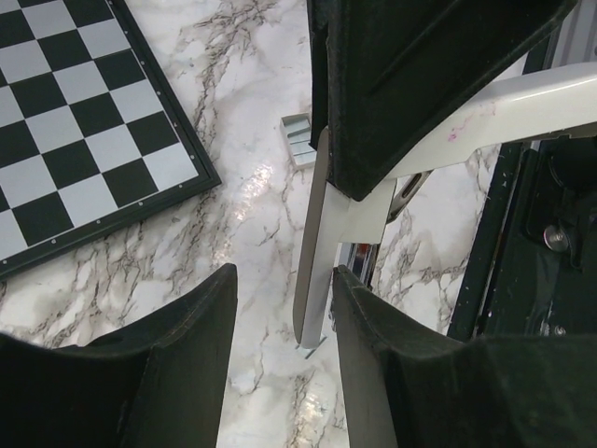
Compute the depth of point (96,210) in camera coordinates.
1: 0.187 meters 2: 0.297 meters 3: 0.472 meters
2
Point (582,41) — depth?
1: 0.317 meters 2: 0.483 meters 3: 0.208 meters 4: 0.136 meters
2
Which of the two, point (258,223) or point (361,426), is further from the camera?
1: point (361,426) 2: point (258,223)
2
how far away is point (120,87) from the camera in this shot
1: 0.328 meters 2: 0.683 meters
1
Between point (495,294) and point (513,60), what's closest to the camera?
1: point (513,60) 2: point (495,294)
1
